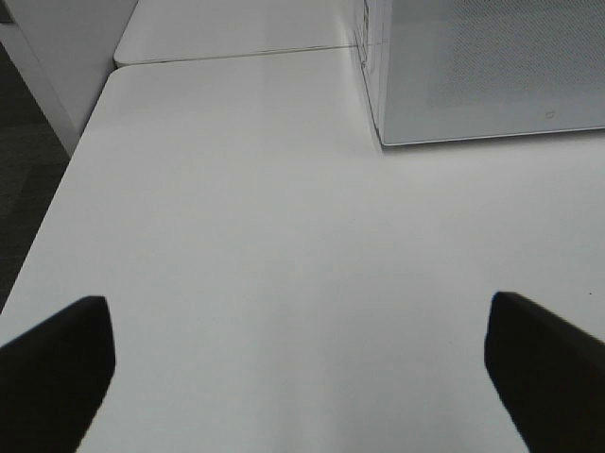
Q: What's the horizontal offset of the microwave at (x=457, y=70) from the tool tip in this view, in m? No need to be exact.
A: Around 0.15 m to the right.
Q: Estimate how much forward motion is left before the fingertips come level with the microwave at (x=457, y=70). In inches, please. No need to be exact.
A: 14 in forward.
